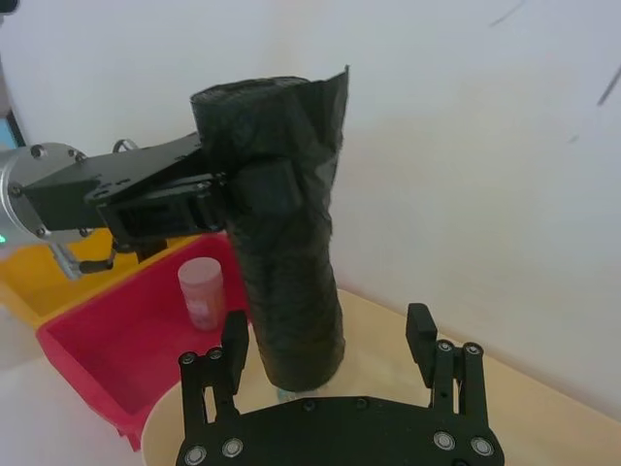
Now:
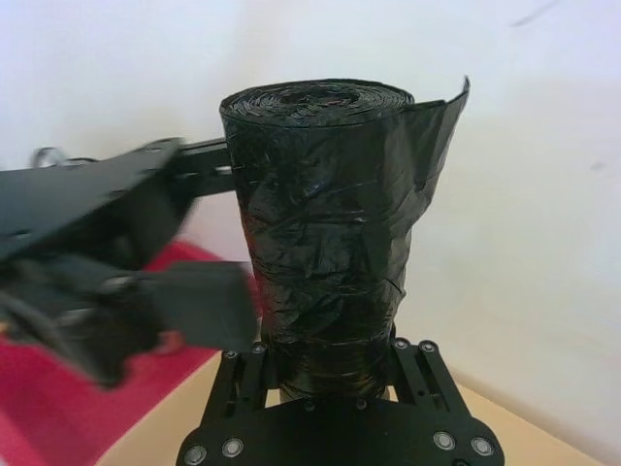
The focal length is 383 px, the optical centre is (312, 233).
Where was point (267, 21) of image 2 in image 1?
[288, 35]
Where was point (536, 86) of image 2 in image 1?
[515, 73]
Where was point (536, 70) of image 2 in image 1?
[513, 59]
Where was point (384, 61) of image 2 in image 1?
[387, 61]
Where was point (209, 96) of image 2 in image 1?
hidden
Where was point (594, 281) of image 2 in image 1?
[581, 242]
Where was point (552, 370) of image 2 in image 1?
[553, 330]
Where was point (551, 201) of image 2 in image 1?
[537, 172]
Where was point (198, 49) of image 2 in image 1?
[231, 63]
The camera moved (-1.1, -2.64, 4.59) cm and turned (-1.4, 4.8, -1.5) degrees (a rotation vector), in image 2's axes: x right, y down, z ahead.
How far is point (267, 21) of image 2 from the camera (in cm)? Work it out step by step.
Same point in image 1: (288, 35)
Lens distortion: small
Corrected for the turn = (288, 35) rotated by (1.4, -4.8, 1.5) degrees = (260, 20)
Shift in x = 260 - 267 = -7 px, too small to triangulate
Depth by eye ≈ 29.3 cm
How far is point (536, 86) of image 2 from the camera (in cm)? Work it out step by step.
Same point in image 1: (515, 73)
Lens distortion: small
Corrected for the turn = (515, 73) rotated by (1.4, -4.8, 1.5) degrees = (481, 73)
Shift in x = 481 - 536 = -55 px
Pixels from centre = 481 - 312 = 169 px
Depth = (focal length * move right - pixels from centre * move ahead) / shift = (383 * (-1.1) - 169 * 4.59) / (-55) = (-421.3 - 775.71) / (-55) = -1197.01 / (-55) = 21.8 cm
